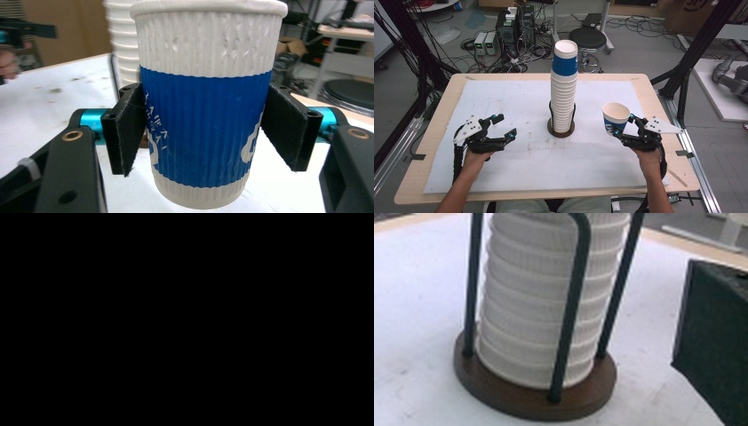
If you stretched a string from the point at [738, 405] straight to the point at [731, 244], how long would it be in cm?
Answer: 289 centimetres
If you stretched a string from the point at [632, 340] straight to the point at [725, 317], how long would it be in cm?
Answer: 29 centimetres
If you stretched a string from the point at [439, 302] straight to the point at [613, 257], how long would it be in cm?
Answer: 17 centimetres
